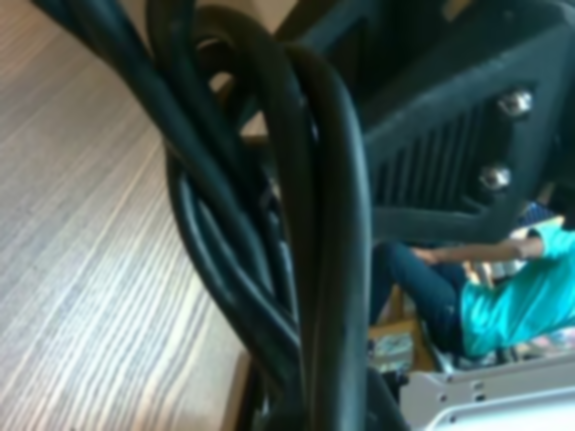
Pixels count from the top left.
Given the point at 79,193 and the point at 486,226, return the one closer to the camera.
the point at 486,226
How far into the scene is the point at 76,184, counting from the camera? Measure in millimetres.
about 421 millimetres
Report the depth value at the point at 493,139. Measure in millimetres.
about 131 millimetres
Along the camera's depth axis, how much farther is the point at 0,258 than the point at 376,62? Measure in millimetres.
about 196 millimetres
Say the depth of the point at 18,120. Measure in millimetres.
about 387 millimetres
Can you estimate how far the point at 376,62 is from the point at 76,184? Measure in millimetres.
about 316 millimetres
